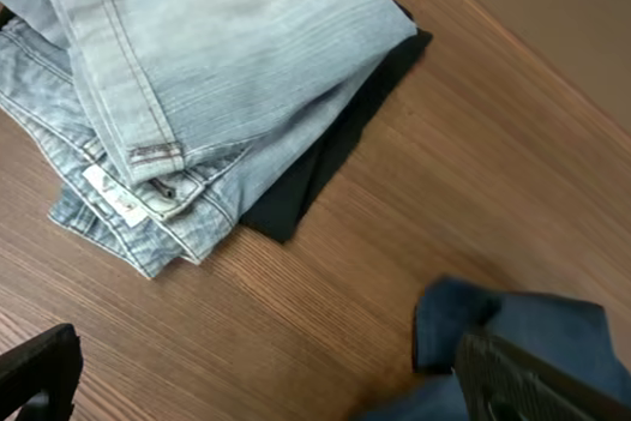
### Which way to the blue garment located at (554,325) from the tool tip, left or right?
right

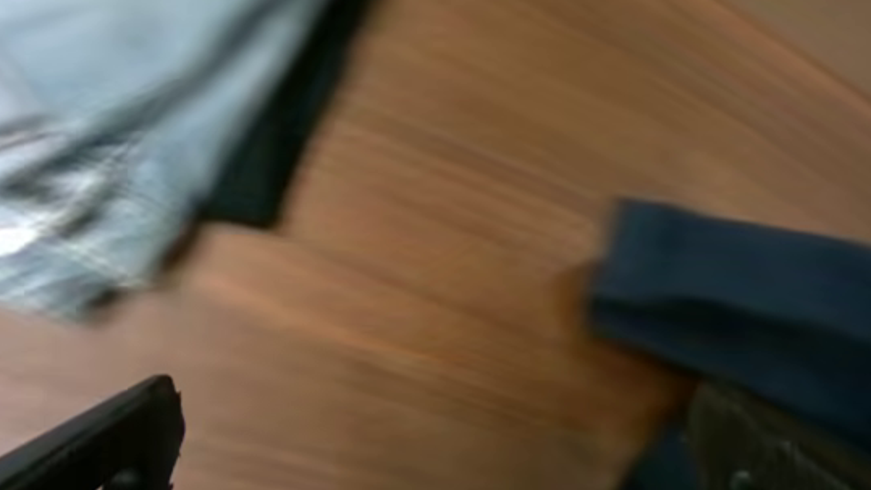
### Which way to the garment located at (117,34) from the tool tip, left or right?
left

